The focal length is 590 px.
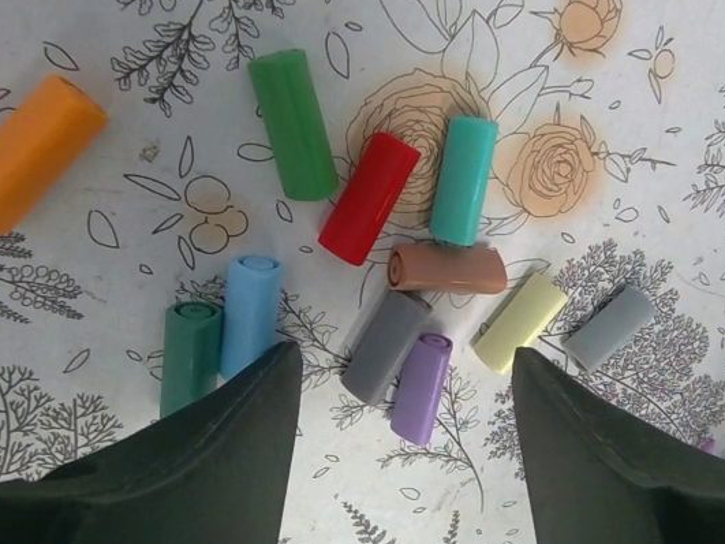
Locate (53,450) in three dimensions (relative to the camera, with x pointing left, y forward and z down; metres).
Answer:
(0.072, 0.144, 0.042)

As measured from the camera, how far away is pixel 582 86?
0.15 meters

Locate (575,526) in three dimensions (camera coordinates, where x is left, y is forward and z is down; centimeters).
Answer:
(-3.4, 9.0, 4.1)

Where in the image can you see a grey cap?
(382, 346)

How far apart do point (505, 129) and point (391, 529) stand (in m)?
0.13

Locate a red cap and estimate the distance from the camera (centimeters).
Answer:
[369,197], 13.6 centimeters

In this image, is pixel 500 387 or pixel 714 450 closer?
pixel 500 387

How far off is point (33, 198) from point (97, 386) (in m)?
0.05

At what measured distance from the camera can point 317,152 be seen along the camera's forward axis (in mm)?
129

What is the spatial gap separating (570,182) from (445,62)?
0.169 ft

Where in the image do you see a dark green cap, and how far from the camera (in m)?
[190, 354], 0.135 m

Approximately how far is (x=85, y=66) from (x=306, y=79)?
0.136 feet

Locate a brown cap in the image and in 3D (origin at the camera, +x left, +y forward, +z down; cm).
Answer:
(449,269), at (-2.3, 15.0, 0.0)

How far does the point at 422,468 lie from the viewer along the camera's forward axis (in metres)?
0.18

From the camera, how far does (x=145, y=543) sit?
0.211 feet

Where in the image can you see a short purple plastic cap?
[422,387]

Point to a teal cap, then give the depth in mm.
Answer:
(463,178), 142 mm

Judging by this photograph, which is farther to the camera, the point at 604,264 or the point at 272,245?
the point at 604,264

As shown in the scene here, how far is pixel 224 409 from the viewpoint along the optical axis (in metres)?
0.10

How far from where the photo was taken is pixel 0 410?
136 mm

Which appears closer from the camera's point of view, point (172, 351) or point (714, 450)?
point (172, 351)

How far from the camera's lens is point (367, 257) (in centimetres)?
15.1

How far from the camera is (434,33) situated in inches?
5.31
